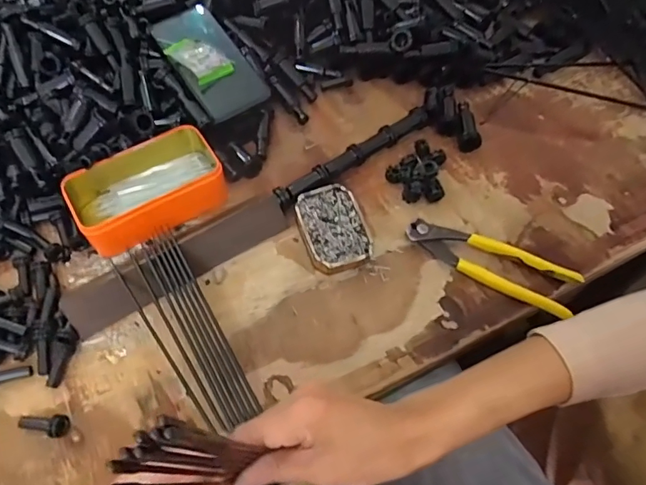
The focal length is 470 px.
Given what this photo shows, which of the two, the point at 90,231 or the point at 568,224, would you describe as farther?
the point at 568,224

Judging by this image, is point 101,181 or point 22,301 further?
point 101,181

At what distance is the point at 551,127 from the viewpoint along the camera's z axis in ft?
1.767

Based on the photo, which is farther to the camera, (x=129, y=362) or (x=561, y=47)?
(x=561, y=47)

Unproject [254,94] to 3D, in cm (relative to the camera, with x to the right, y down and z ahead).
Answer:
(-7.5, -16.1, 51.7)

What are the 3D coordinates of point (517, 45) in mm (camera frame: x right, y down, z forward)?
(228, -230, 569)

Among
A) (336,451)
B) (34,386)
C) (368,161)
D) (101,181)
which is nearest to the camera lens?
(336,451)

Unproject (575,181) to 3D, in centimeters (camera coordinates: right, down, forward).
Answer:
(26.5, -6.4, 50.5)

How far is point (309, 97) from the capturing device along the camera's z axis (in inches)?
21.86

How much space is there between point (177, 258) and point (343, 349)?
17.1 cm

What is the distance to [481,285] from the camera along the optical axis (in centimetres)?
44.4

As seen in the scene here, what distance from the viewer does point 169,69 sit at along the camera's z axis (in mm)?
520

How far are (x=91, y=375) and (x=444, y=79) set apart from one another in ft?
1.611

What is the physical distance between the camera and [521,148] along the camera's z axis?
51.0 cm

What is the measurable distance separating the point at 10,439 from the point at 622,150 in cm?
65.2

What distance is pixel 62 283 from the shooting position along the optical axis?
434mm

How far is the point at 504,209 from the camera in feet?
1.589

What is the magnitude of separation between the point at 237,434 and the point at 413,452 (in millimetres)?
117

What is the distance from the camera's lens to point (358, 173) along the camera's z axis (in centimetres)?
50.8

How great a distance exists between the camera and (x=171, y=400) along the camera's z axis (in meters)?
0.387

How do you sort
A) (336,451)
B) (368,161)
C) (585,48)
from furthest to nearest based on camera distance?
(585,48) → (368,161) → (336,451)

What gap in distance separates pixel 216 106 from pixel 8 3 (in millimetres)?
274

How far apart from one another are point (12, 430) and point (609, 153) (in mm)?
633
